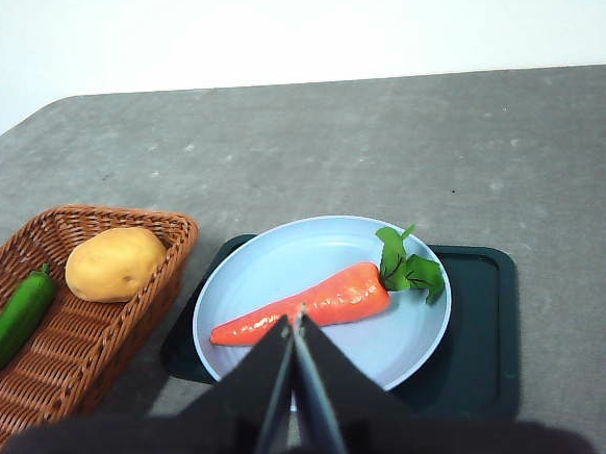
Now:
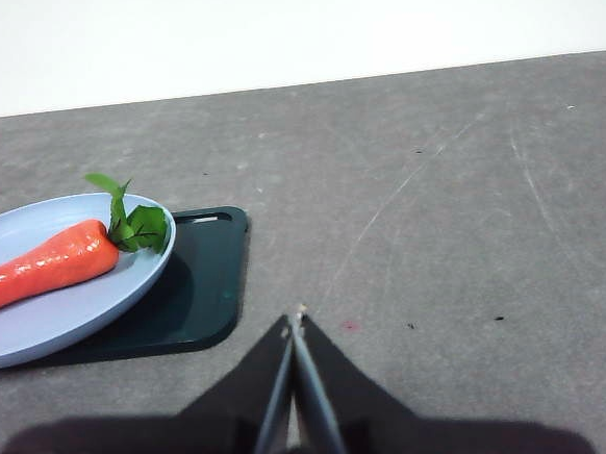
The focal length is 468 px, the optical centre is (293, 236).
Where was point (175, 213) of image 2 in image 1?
[431, 246]
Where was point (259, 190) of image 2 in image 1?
[522, 225]
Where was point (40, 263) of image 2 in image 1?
[324, 303]
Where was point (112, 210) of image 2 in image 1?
[386, 255]
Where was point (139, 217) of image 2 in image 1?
[411, 265]
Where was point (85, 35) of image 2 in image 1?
[325, 11]
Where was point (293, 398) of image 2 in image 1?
on the gripper
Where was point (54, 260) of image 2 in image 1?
[338, 302]
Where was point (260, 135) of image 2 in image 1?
[513, 143]
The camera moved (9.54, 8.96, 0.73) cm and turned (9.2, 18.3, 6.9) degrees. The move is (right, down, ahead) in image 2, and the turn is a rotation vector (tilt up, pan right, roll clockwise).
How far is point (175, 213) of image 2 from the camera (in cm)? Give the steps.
Match in image 1: (431, 246)
Lens distortion: small
Without the rotation = (431, 246) rotated by (-9.2, -18.3, -6.9) degrees = (283, 313)
Shift in x = 283 − 175 = 108 px
Pixels from centre = 283 − 293 = -10 px
Depth = (focal length × move right − pixels from centre × move ahead) ÷ shift = (468 × 9.54 − (-10) × 0.73) ÷ 108 = (4464.72 − (-7.3)) ÷ 108 = 4472.02 ÷ 108 = 41.4 cm
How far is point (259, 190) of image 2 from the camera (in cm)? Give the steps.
Match in image 1: (522, 225)
Lens distortion: small
Without the rotation = (522, 225) rotated by (-9.2, -18.3, -6.9) degrees = (359, 282)
Shift in x = 359 − 259 = 100 px
Pixels from centre = 359 − 293 = 66 px
Depth = (focal length × move right − pixels from centre × move ahead) ÷ shift = (468 × 9.54 − 66 × 0.73) ÷ 100 = (4464.72 − 48.18) ÷ 100 = 4416.54 ÷ 100 = 44.2 cm
